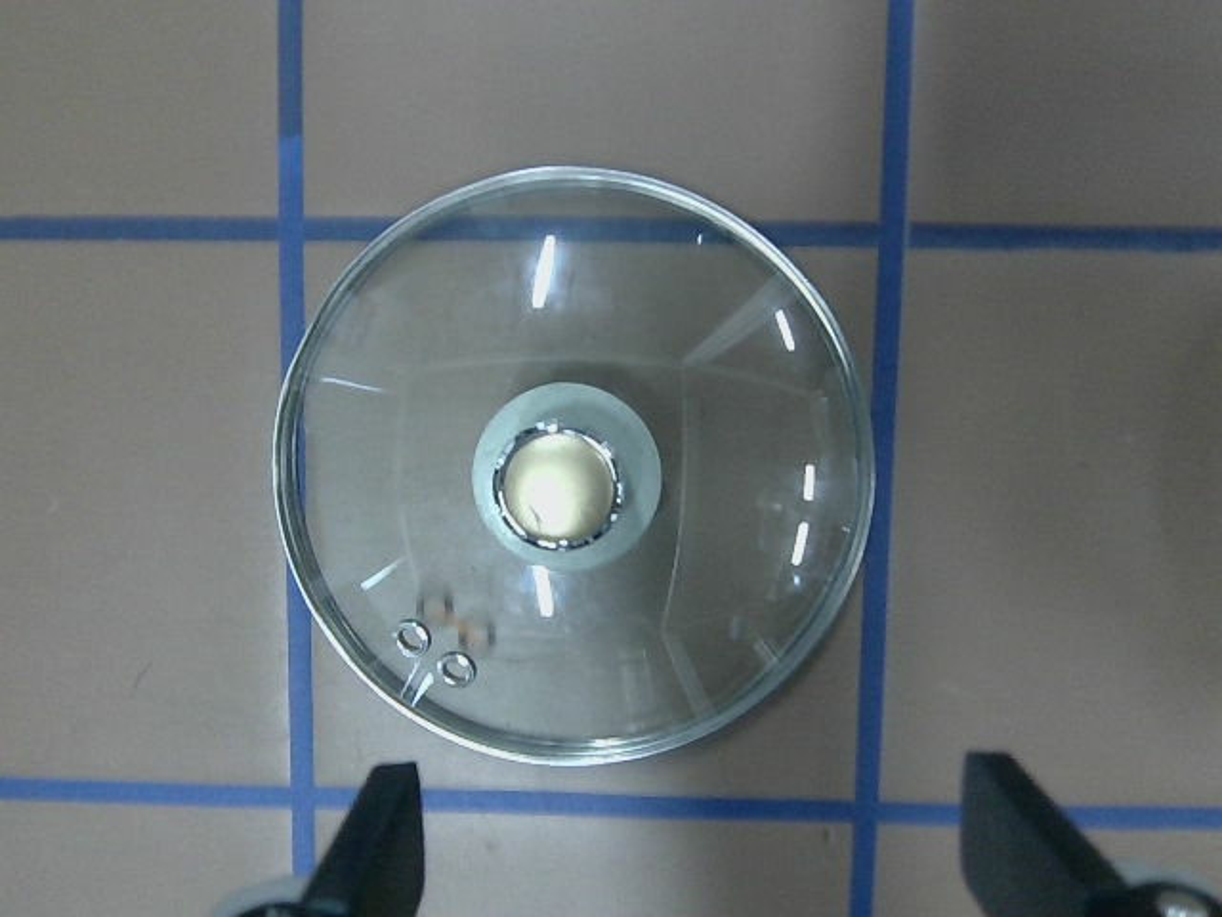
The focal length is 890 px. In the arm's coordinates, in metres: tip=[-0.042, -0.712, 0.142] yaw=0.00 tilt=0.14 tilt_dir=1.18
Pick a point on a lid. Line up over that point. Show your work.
Lid: at (631, 650)
Going straight down, the gripper lands at: (625, 616)
Offset right in the picture ≈ 0.002 m
Offset up in the picture ≈ -0.014 m
Picture right, in the arm's axes = (cos(yaw), sin(yaw)) = (cos(0.00), sin(0.00)) = (1.000, 0.000)
Picture up, in the arm's axes = (-sin(yaw), cos(yaw)) = (0.000, 1.000)
Move = offset right × picture right + offset up × picture up = 0.002 × (1.000, 0.000) + (-0.014) × (0.000, 1.000) = (0.002, -0.014) m
Goal = tip + move = (-0.042, -0.712) + (0.002, -0.014) = (-0.040, -0.726) m
Distance to move = √(0.002² + (-0.014)²) = 0.014 m
Lined up before moving (within 0.02 m)? 0.014 < 0.02, so yes
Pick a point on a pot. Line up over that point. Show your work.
Pot: at (382, 342)
Going straight down, the gripper lands at: (625, 616)
Offset right in the picture ≈ -0.093 m
Offset up in the picture ≈ 0.109 m
Picture right, in the arm's axes = (cos(yaw), sin(yaw)) = (cos(0.00), sin(0.00)) = (1.000, 0.000)
Picture up, in the arm's axes = (-sin(yaw), cos(yaw)) = (0.000, 1.000)
Move = offset right × picture right + offset up × picture up = -0.093 × (1.000, 0.000) + 0.109 × (0.000, 1.000) = (-0.093, 0.109) m
Goal = tip + move = (-0.042, -0.712) + (-0.093, 0.109) = (-0.135, -0.603) m
Distance to move = √((-0.093)² + 0.109²) = 0.143 m
Lined up before moving (within 0.02 m)? 0.143 ≥ 0.02, so no
